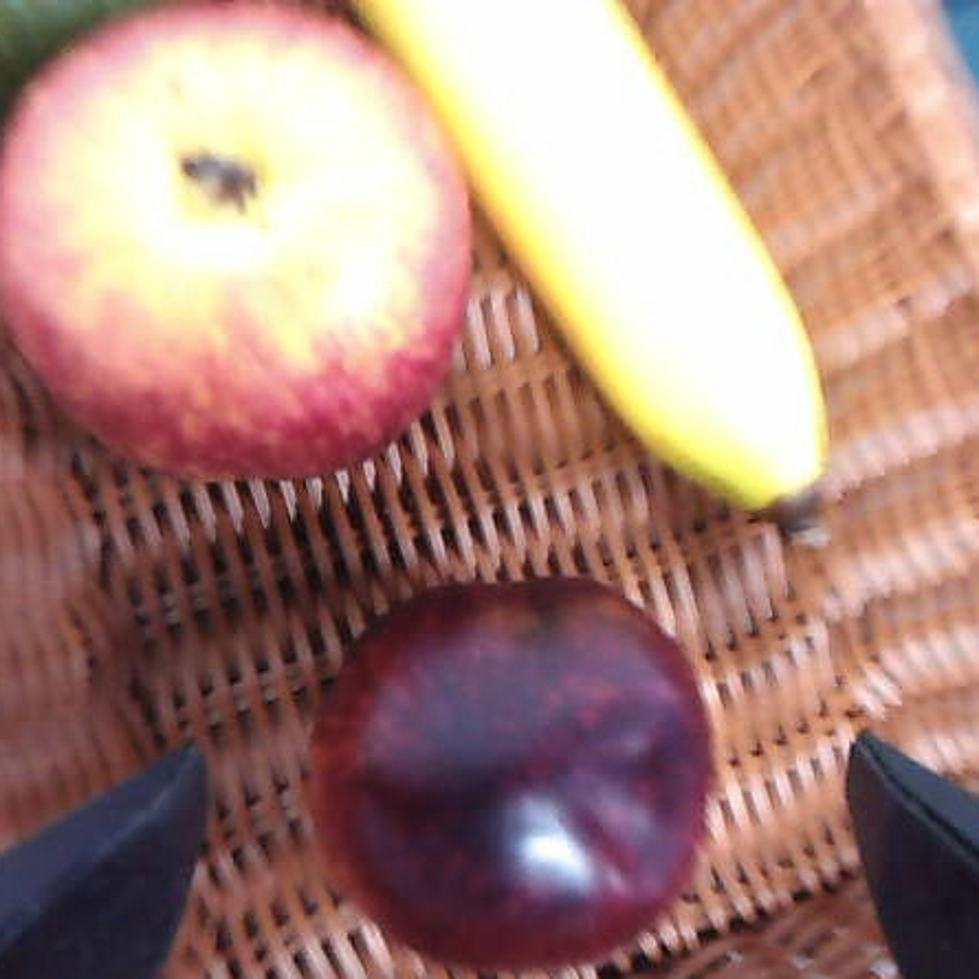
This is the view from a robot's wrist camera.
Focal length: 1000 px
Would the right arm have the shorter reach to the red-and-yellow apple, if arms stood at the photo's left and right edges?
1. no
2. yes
1
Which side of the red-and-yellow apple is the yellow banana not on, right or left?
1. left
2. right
1
